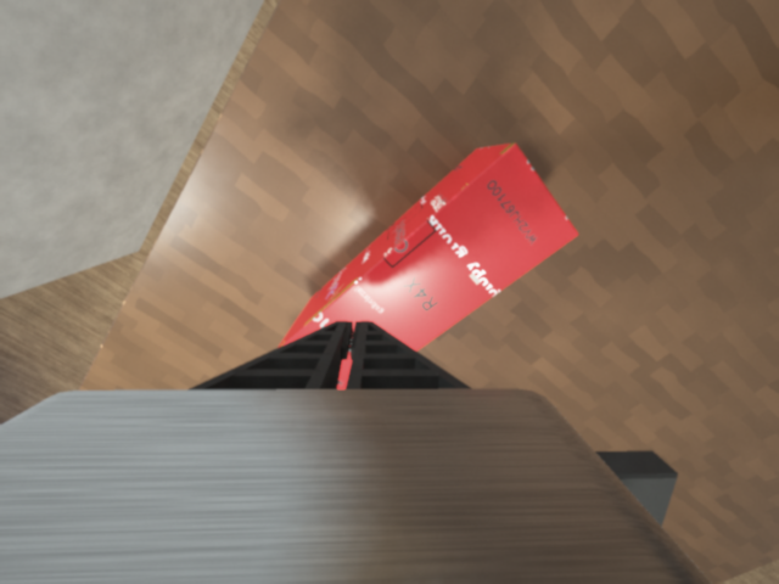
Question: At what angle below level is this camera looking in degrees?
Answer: 67

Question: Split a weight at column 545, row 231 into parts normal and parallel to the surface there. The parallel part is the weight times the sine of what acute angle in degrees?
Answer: 0

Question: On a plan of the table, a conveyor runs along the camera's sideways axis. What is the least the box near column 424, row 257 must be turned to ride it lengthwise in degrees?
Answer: 42

